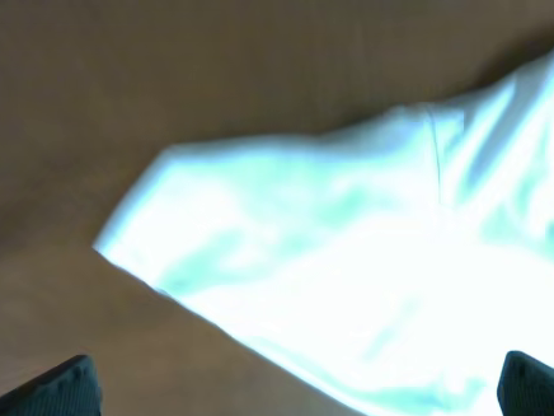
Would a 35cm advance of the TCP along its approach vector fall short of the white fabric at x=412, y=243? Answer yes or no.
No.
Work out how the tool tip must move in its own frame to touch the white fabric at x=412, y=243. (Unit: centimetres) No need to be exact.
7cm right, 5cm down, 16cm forward.
